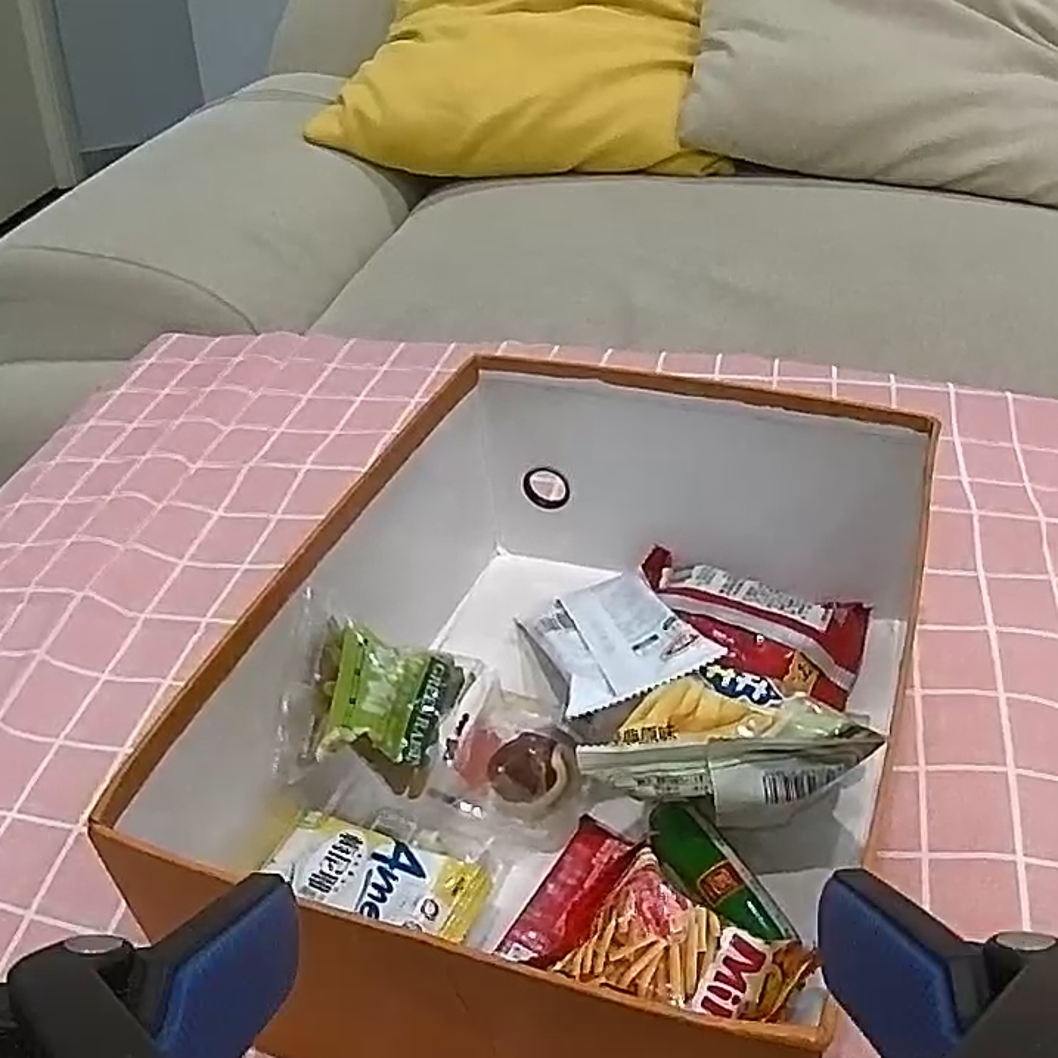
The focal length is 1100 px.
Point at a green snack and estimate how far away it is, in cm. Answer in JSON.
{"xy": [382, 698], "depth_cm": 38.9}
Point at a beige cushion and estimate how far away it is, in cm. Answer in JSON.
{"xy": [874, 39], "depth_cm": 94.0}
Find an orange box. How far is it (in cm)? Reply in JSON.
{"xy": [800, 492], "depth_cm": 48.4}
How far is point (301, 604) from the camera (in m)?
0.393
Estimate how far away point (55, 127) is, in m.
2.584
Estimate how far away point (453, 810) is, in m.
0.429
